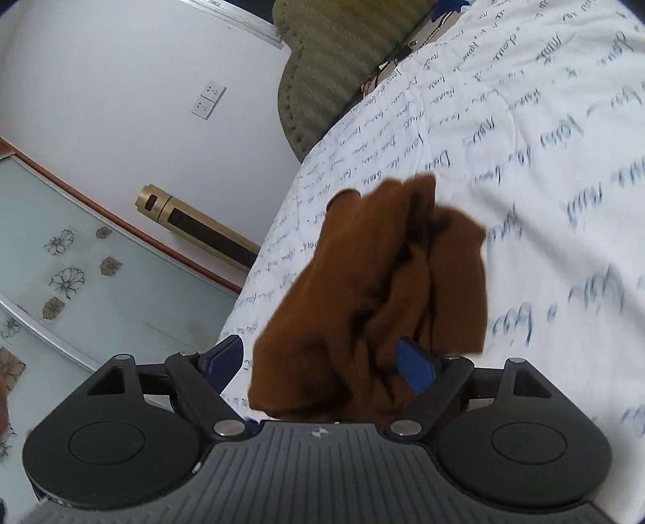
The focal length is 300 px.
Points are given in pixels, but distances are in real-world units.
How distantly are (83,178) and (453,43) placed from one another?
168.9cm

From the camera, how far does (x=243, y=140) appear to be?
1.20 metres

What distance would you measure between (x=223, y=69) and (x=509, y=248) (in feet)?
4.41

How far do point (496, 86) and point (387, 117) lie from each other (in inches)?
9.78

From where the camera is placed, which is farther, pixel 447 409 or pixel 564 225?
pixel 564 225

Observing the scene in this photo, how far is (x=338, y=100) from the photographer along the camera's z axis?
43.81 inches

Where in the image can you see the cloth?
[383, 290]

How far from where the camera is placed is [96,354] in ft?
2.45

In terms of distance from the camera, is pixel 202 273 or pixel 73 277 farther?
pixel 202 273

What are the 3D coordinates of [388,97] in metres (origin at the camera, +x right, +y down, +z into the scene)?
(0.125, -0.327, 0.486)

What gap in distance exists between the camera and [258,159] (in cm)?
125.0

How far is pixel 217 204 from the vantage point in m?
1.33

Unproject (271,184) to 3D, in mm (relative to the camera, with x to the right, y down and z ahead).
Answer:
(-235, -395, 1316)

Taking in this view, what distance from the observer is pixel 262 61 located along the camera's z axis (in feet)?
3.42

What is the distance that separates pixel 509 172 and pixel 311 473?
0.763 feet

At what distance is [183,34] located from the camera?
3.005 ft

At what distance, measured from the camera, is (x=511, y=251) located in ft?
0.55

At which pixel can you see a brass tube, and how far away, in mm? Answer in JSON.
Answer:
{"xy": [194, 224], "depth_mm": 1119}

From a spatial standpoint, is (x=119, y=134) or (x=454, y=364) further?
(x=119, y=134)
